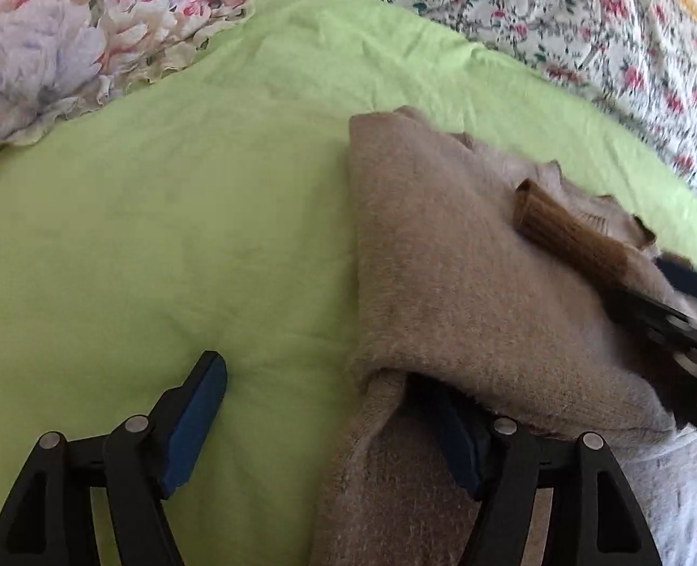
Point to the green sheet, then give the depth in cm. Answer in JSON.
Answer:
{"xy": [167, 234], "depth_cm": 13.8}

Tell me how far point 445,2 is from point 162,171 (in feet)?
1.22

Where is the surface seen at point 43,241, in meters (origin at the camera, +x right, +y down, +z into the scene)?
(-0.154, -0.020, 0.114)

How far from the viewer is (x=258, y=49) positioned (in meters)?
0.25

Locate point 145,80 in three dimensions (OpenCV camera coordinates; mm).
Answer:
(-181, -184, 216)

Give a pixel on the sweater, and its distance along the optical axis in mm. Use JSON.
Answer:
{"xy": [462, 287], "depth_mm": 103}

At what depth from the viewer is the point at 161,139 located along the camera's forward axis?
176 mm

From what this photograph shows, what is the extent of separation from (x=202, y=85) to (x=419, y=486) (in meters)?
0.30

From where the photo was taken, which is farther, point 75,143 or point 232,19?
point 232,19

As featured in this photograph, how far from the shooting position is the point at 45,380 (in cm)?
8.5

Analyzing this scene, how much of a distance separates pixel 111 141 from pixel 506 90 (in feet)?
1.29

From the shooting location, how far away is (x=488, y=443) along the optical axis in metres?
0.07

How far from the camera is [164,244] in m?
0.14

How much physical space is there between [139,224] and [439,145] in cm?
16.0

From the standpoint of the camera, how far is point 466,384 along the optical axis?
85 mm

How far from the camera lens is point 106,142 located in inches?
6.43

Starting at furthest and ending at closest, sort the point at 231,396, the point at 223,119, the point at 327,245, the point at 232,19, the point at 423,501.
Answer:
the point at 232,19
the point at 223,119
the point at 327,245
the point at 231,396
the point at 423,501

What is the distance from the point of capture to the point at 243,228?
15.1 cm

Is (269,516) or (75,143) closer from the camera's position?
(269,516)
